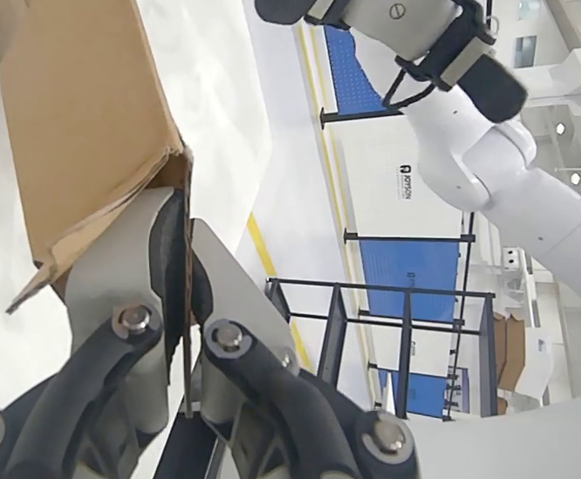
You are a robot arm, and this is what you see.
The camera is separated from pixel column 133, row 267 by 0.09 m.
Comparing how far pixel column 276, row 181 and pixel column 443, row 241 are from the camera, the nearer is pixel column 276, row 181.
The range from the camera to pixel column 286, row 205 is 2.74 m.
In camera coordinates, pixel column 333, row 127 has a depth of 3.73 m.
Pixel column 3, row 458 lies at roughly 0.06 m from the camera.
